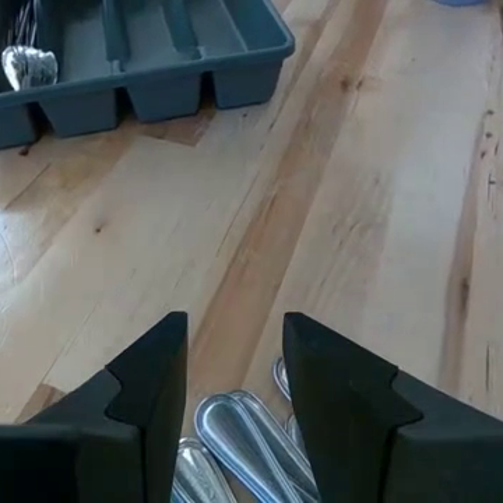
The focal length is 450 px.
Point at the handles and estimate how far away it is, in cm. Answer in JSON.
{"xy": [235, 433], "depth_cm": 18.2}
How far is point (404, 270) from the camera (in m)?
0.23
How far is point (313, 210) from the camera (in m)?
0.26
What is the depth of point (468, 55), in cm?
35.3
